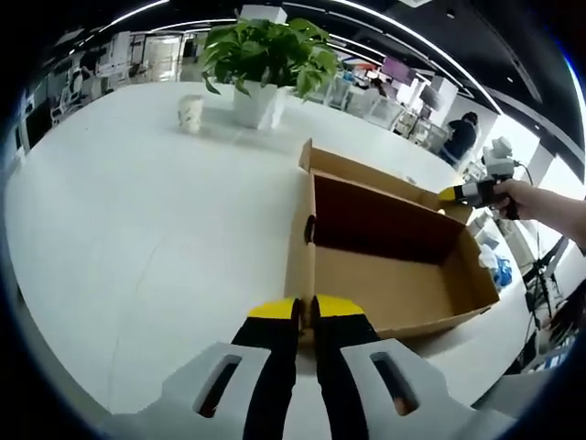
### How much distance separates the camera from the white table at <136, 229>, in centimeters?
Roughly 18.6 cm from the viewpoint.

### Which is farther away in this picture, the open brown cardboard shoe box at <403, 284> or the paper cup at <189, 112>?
My answer is the paper cup.

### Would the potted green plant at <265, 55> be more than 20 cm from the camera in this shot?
yep

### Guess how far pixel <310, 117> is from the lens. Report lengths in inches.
Depth: 26.1 in.

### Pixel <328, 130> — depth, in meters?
About 0.602 m.

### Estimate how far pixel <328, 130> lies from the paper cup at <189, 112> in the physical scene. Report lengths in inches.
17.0 in

